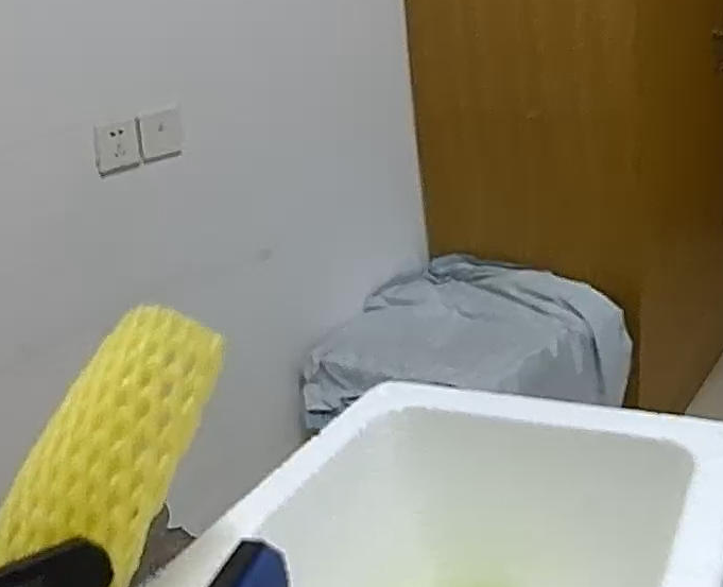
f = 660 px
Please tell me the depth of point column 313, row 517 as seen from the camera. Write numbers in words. Twenty-five centimetres
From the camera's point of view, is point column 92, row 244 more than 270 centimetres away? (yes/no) No
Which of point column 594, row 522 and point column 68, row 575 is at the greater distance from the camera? Point column 594, row 522
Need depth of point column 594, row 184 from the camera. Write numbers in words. One hundred thirty-four centimetres
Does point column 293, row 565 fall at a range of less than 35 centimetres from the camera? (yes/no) Yes
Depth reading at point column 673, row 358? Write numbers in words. One hundred sixty-one centimetres
